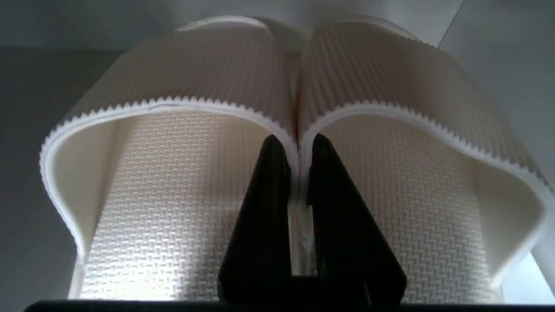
point <81, 63> depth (from camera) (centimetres) = 23
point <278, 22> depth value (centimetres) = 23
point <81, 162> depth (from camera) (centimetres) = 13
point <326, 13> camera range (centimetres) = 23
camera depth of point <69, 201> (centimetres) = 12
depth of point <140, 32> (centimetres) = 24
distance camera to point <82, 191> (centimetres) = 13
